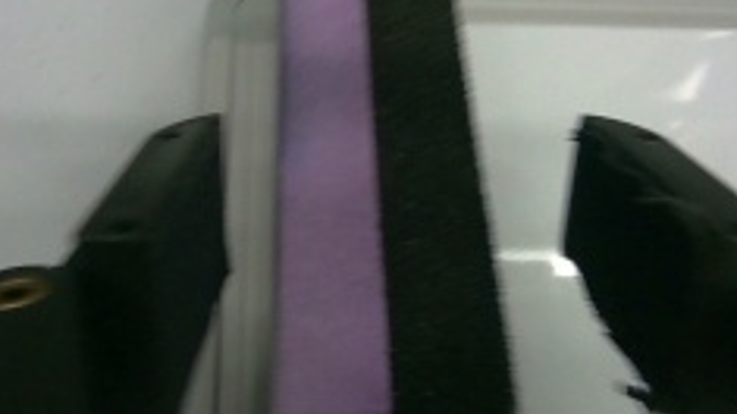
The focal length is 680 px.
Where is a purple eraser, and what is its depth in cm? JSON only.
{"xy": [334, 355], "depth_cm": 7.8}
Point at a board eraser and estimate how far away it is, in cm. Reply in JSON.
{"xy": [393, 409], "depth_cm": 7.6}
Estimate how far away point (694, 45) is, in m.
0.171
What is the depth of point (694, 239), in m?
0.067
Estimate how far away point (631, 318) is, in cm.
7.9
